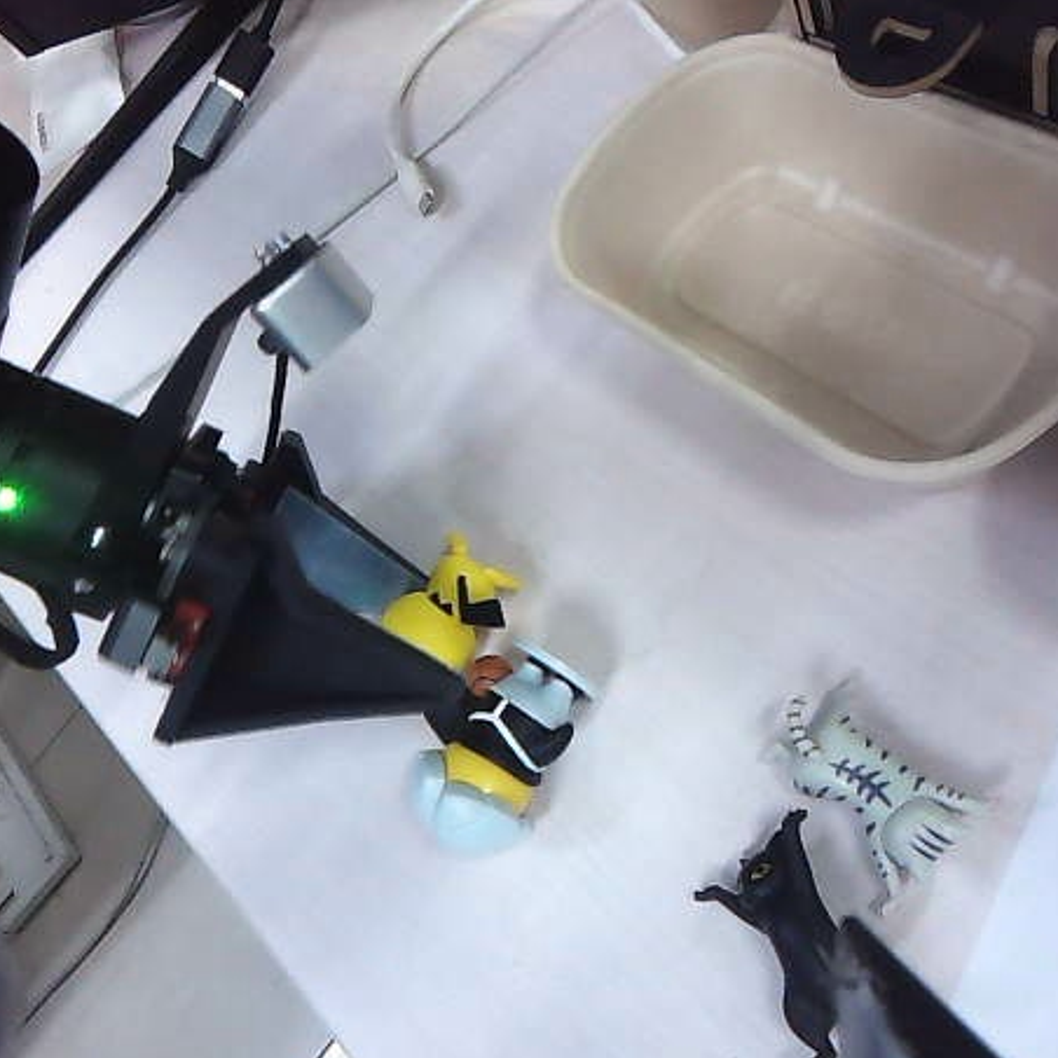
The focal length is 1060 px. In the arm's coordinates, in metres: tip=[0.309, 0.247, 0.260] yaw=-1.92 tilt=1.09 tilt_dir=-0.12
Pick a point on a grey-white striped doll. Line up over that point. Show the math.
Grey-white striped doll: at (869, 792)
Spot straight below the gripper: (844, 1042)
Offset right in the picture ≈ 0.017 m
Offset up in the picture ≈ 0.061 m
Picture right, in the arm's axes = (cos(yaw), sin(yaw)) = (cos(-1.92), sin(-1.92)) = (-0.342, -0.940)
Picture up, in the arm's axes = (-sin(yaw), cos(yaw)) = (0.940, -0.342)
Move = offset right * picture right + offset up * picture up = 0.017 * (-0.342, -0.940) + 0.061 * (0.940, -0.342) = (0.052, -0.037) m
Target = tip + move = (0.309, 0.247) + (0.052, -0.037) = (0.361, 0.210) m
Distance to move = sqrt(0.052^2 + (-0.037)^2) = 0.064 m
Lined up before moving (within 0.02 m)? 0.064 >= 0.02, so no
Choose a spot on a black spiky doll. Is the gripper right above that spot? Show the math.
Black spiky doll: at (794, 921)
Spot straight below the gripper: (844, 1042)
Offset right in the picture ≈ -0.007 m
Offset up in the picture ≈ 0.028 m
Picture right, in the arm's axes = (cos(yaw), sin(yaw)) = (cos(-1.92), sin(-1.92)) = (-0.342, -0.940)
Picture up, in the arm's axes = (-sin(yaw), cos(yaw)) = (0.940, -0.342)
Move = offset right * picture right + offset up * picture up = -0.007 * (-0.342, -0.940) + 0.028 * (0.940, -0.342) = (0.029, -0.003) m
Target = tip + move = (0.309, 0.247) + (0.029, -0.003) = (0.338, 0.244) m
Distance to move = sqrt(0.029^2 + (-0.003)^2) = 0.029 m
Lined up (within 0.02 m)? 0.029 >= 0.02, so no
